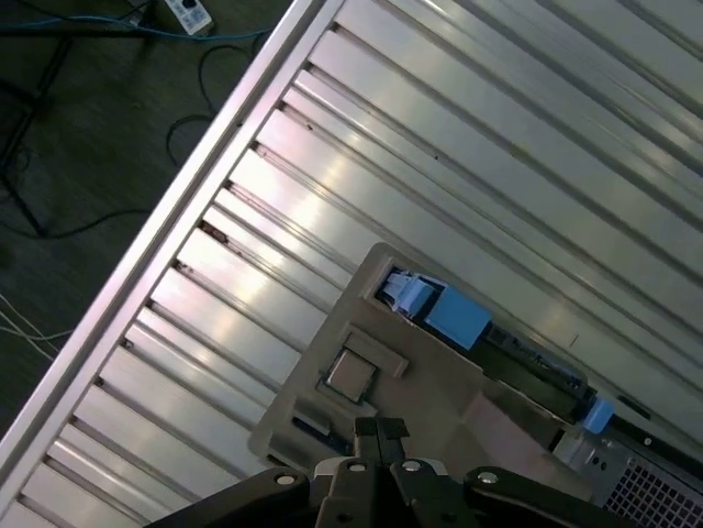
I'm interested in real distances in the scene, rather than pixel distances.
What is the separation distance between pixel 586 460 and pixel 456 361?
128 mm

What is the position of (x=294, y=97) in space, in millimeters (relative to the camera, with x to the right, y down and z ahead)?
(-45, -144, 366)

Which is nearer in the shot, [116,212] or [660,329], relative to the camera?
[660,329]

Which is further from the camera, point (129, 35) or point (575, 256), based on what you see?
point (129, 35)

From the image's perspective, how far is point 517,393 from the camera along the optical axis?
0.714ft

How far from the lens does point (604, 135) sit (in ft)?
1.22

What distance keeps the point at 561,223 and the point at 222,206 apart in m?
0.29

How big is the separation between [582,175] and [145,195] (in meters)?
1.12

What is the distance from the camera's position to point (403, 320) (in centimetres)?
36.1

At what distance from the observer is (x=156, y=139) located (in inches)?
46.61

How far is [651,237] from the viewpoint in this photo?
37.3cm

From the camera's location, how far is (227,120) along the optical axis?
36.4cm

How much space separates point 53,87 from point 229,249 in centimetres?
117.0

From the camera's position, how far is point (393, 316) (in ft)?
1.18

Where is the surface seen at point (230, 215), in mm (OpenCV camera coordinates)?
(-100, -46, 369)

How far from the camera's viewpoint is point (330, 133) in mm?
369

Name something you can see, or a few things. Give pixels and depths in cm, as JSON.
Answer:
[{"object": "dark floor", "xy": [77, 143], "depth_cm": 118.0}]
